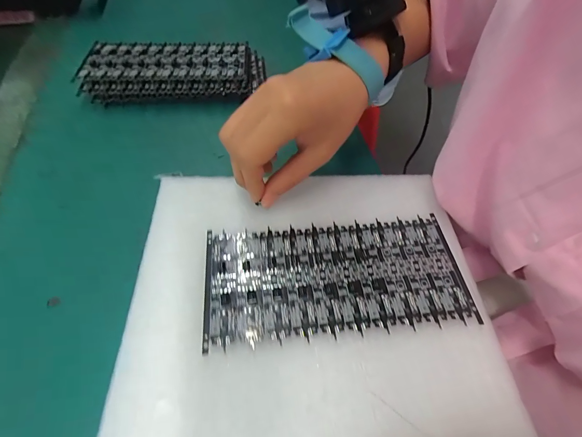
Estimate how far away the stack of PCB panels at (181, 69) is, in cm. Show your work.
Opposite edges: (75, 73), (266, 74)
True size ~ 19.7 cm
Apparent size = sqrt((266 - 75)**2 + (74 - 73)**2) = 191 px
Focal length ~ 330 px
Depth = focal length * true size / apparent size = 330 * 19.7 / 191 = 34.0 cm
